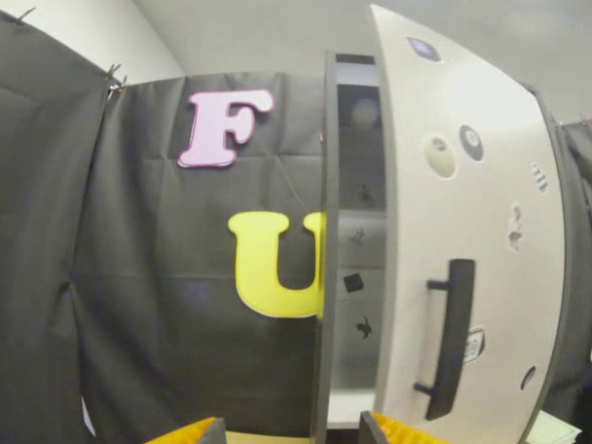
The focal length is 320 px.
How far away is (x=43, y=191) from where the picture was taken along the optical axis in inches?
26.90

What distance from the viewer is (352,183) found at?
693 millimetres

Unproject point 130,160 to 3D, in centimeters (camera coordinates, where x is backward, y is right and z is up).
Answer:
(-88.9, -52.5, 24.4)

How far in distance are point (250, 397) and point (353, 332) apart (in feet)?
1.287

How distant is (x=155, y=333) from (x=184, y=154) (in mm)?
612

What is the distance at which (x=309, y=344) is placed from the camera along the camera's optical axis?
75.4 cm

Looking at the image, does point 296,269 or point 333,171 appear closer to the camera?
point 333,171

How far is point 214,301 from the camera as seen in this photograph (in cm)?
78.4

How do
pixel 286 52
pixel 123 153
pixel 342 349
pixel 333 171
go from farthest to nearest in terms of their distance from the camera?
pixel 286 52
pixel 123 153
pixel 342 349
pixel 333 171

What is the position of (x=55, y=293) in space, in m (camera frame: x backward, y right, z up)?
(-0.681, -0.696, -0.202)

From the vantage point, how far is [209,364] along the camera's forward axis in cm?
75.0

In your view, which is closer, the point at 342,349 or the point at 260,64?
the point at 342,349

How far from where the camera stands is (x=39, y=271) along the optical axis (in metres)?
0.633

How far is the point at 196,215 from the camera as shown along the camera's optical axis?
844 mm

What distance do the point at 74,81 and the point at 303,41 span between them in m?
1.804

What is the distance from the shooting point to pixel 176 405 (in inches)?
28.75

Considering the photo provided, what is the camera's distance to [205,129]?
3.041ft

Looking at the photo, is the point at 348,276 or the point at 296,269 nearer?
the point at 348,276

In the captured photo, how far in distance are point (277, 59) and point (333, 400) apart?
2535mm

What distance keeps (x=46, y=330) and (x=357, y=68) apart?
1.013m

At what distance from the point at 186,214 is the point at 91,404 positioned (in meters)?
0.807

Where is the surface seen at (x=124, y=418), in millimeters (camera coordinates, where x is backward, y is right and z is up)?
(-711, -578, -705)

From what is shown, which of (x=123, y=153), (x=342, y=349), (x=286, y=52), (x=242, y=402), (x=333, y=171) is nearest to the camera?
(x=333, y=171)
